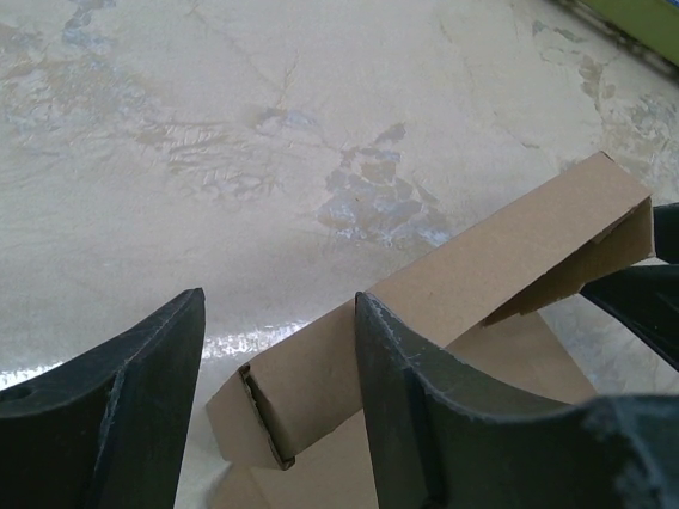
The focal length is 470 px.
Q: How much do the fingers need to go left or right to get in line with the box near (581,227)?
A: Right by 12.3 centimetres
Q: How deep is the box near (581,227) relative to the fingertips, in the gripper's pointing direction?
A: About 4.6 centimetres
